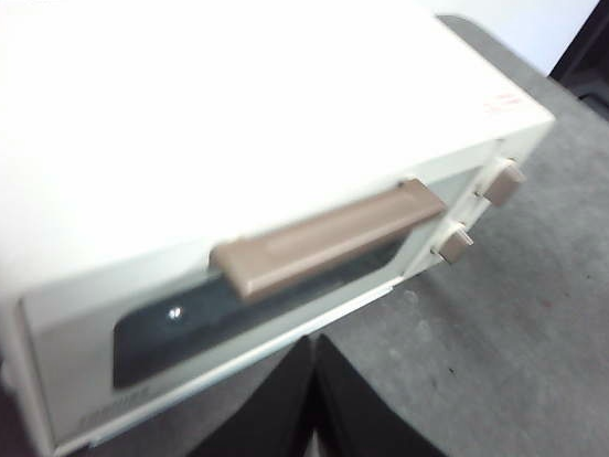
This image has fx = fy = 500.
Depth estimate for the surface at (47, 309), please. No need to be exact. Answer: 19 cm
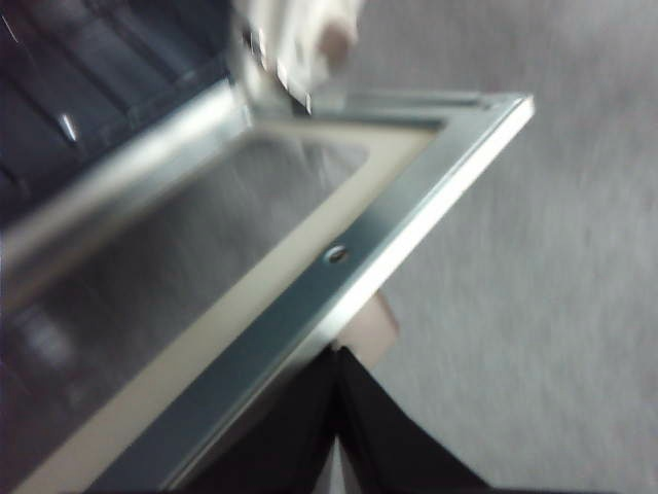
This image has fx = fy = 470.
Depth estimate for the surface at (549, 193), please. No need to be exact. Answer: 34 cm
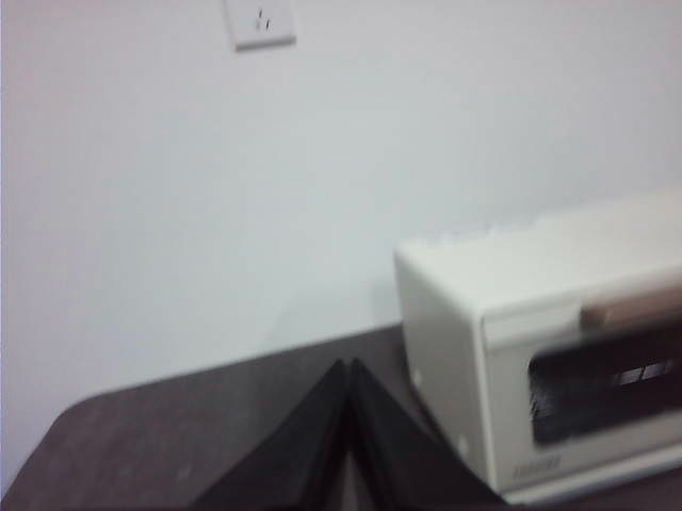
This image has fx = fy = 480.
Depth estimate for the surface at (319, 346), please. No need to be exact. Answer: 78 cm
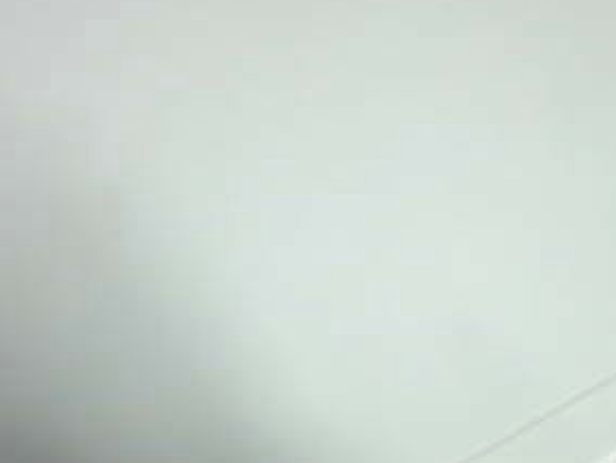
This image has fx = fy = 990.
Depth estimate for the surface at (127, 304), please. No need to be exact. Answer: 15 cm
